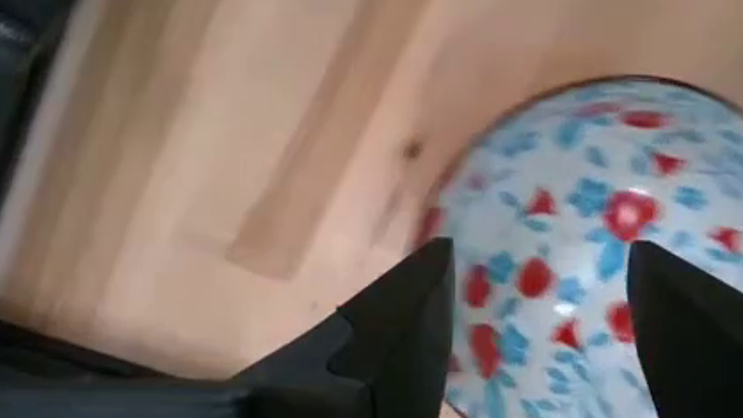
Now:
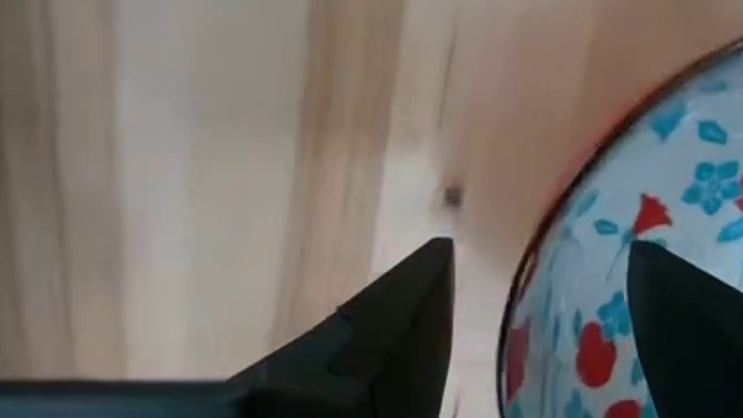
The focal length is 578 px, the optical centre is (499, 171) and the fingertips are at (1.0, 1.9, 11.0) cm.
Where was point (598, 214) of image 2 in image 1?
[504, 187]
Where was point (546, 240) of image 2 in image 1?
[454, 186]
